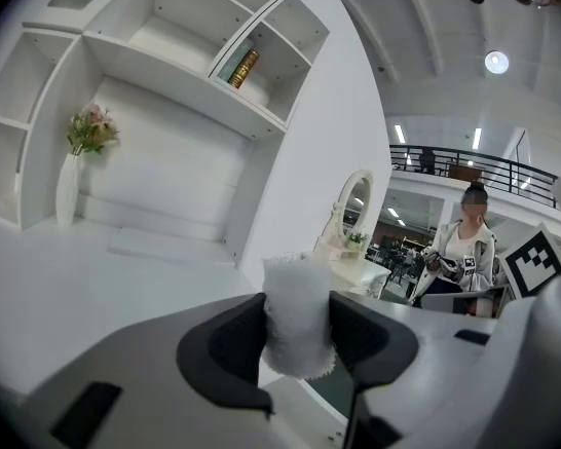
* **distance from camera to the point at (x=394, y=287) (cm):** 356.1
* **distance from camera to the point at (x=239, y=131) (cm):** 58.8
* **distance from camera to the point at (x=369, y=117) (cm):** 115.6
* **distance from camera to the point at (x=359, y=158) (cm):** 121.8
